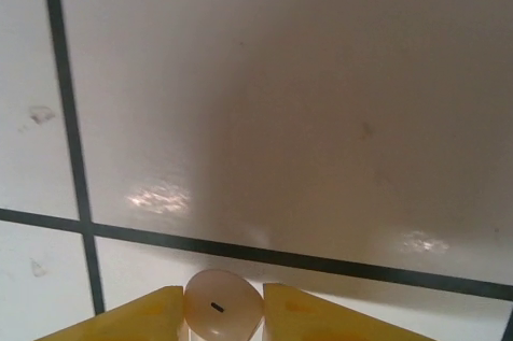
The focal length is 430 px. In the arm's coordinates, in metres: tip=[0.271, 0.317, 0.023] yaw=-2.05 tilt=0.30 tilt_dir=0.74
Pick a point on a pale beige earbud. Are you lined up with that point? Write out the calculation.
Pale beige earbud: pixel (222, 304)
Going straight down, the gripper lands at: (223, 309)
Offset right in the image ≈ 0.000 m
Offset up in the image ≈ 0.000 m
Image right, in the arm's axes = (cos(yaw), sin(yaw)) = (cos(-2.05), sin(-2.05)) = (-0.461, -0.887)
Image up, in the arm's axes = (-sin(yaw), cos(yaw)) = (0.887, -0.461)
Move = offset right × image right + offset up × image up = 0.000 × (-0.461, -0.887) + 0.000 × (0.887, -0.461) = (0.000, 0.000) m
Goal = tip + move = (0.271, 0.317) + (0.000, 0.000) = (0.271, 0.317) m
Distance to move = √(0.000² + 0.000²) = 0.000 m
Lined up (within 0.02 m)? 0.000 < 0.02, so yes
